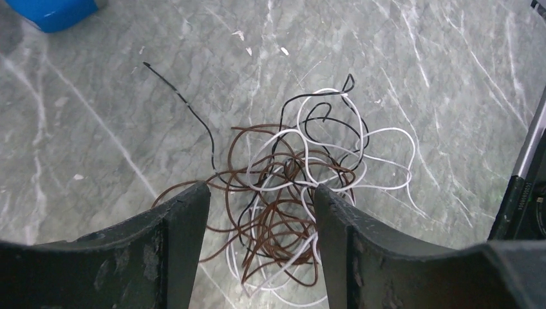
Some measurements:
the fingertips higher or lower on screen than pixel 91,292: Higher
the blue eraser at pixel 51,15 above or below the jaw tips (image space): Above
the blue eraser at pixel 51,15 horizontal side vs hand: Left
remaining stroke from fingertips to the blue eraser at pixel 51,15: 10.4 centimeters
